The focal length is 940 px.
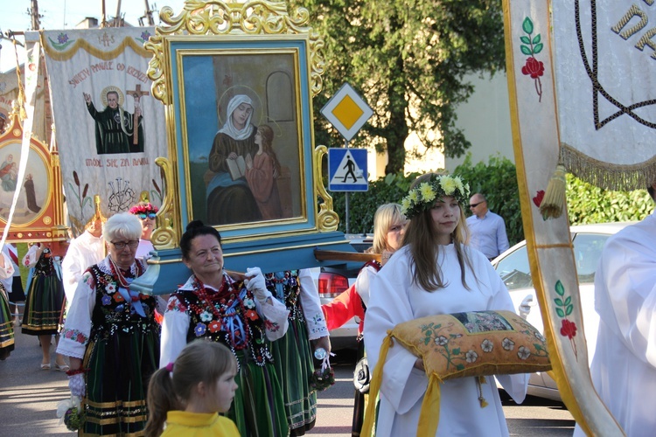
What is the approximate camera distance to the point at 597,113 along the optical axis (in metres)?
3.16

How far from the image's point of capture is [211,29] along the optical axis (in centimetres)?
488

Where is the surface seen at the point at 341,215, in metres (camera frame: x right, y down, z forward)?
(0.31, -0.07, 21.14)

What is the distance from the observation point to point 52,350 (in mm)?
13508

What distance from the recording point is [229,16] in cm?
491

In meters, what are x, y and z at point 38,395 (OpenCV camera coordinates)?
(-3.22, 1.96, 10.41)

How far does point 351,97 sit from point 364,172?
0.97 m

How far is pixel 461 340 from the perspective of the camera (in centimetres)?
403

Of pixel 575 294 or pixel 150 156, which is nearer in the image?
pixel 575 294

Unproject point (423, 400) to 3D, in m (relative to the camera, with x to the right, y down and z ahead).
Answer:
(0.43, 0.81, 4.19)

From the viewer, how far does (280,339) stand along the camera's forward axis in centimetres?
629

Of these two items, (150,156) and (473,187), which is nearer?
(150,156)

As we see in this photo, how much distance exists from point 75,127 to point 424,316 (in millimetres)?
5170

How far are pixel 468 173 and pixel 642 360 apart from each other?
12802mm

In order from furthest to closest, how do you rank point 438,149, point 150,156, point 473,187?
point 438,149, point 473,187, point 150,156

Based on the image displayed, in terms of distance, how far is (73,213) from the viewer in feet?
29.3

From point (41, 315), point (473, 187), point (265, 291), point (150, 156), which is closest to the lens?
point (265, 291)

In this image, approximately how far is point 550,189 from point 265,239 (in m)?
2.26

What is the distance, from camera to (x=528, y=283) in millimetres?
8453

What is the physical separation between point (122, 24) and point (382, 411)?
1267 centimetres

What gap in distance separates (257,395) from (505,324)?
4.97 feet

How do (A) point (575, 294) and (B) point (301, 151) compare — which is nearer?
(A) point (575, 294)

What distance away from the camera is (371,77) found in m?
22.2
